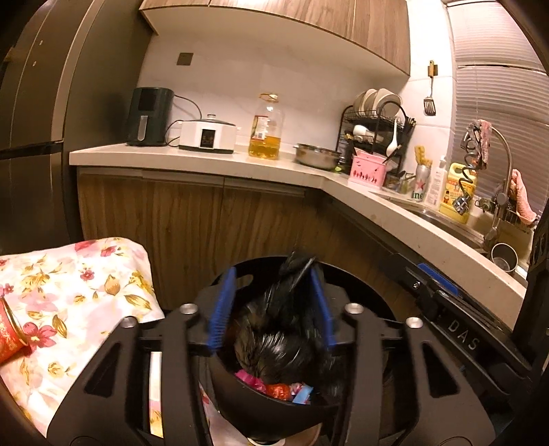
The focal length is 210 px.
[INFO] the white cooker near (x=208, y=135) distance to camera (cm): 81.3
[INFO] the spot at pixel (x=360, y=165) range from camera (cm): 79.2
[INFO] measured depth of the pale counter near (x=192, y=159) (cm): 61.4
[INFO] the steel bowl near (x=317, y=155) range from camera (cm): 103.9
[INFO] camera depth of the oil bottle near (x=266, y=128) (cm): 95.1
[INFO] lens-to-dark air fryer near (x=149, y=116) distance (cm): 77.5
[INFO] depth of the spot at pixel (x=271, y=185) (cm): 71.9
